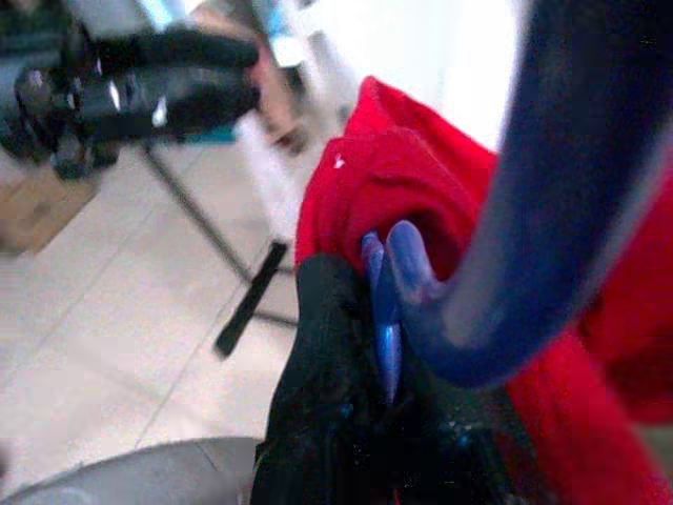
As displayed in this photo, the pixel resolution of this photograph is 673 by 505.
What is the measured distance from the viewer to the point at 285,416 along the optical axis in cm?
5.8

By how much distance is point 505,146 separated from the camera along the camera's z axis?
5.0 centimetres

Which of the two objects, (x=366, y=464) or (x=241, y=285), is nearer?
(x=366, y=464)

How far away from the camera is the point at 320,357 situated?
61mm

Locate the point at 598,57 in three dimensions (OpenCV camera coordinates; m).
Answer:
(0.027, -0.020, 0.043)

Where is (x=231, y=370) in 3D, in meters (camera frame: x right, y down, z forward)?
(-0.243, 0.284, 0.976)

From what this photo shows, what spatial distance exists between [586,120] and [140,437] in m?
1.103

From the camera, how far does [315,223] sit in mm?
105

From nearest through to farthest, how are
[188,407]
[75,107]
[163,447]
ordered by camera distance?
[75,107], [163,447], [188,407]

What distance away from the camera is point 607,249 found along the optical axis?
0.047 m

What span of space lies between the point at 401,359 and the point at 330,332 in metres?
0.012

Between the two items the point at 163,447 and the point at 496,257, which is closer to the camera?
the point at 496,257

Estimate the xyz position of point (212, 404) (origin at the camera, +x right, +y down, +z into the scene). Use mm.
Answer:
(-277, 348, 940)

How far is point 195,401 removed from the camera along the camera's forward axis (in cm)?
95.7

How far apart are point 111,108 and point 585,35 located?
0.177m

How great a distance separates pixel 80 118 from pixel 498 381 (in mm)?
183

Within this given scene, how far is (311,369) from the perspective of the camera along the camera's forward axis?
2.37 inches

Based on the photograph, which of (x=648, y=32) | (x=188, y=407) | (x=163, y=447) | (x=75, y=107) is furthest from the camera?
(x=188, y=407)

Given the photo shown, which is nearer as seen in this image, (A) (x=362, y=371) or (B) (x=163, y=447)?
(A) (x=362, y=371)

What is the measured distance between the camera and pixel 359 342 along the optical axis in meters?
0.064

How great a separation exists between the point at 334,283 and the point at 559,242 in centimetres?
3.9

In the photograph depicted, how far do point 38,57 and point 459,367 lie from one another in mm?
189

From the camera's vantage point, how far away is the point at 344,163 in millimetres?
109
